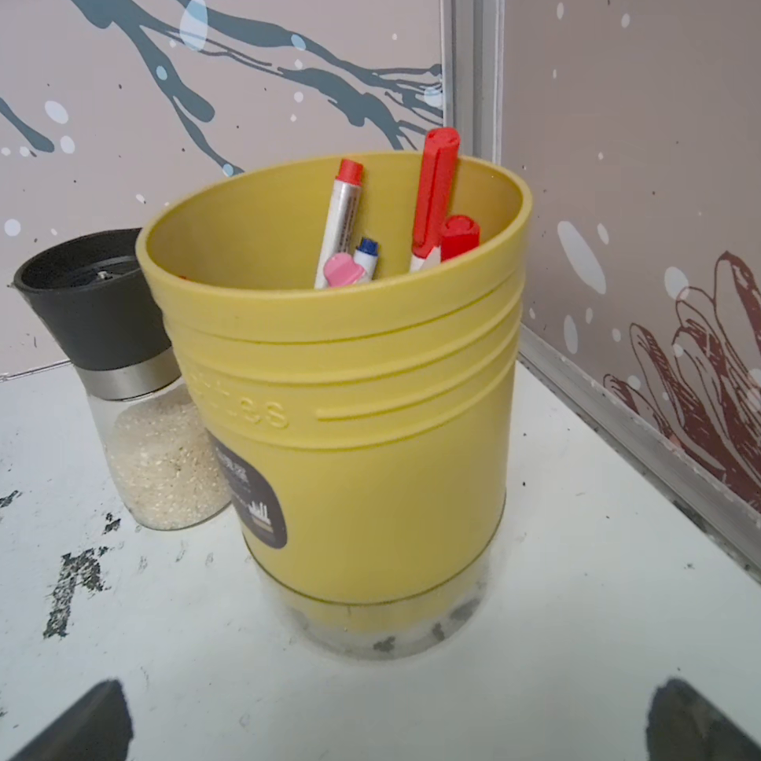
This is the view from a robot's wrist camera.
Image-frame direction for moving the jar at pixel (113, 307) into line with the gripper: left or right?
right
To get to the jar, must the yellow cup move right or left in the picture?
left
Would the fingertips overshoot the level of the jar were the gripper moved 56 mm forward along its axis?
No.
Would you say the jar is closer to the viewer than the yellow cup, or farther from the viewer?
farther
